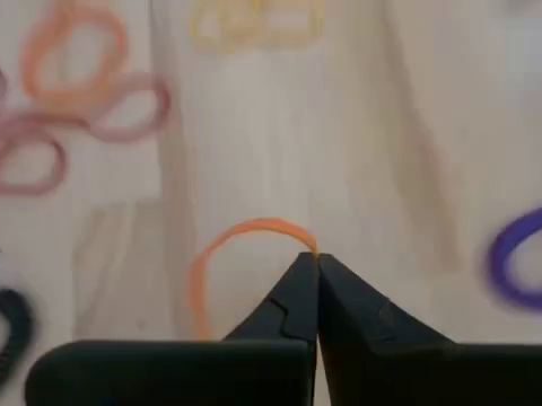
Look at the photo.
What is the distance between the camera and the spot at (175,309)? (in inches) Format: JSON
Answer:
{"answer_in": 6.8}
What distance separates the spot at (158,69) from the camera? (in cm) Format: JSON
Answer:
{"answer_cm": 20.8}
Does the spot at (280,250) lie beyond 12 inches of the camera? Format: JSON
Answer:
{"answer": false}
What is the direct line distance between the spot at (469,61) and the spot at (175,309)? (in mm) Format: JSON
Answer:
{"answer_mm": 205}
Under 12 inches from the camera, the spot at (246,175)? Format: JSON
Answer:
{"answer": true}
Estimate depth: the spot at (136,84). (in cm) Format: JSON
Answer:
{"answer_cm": 20.6}
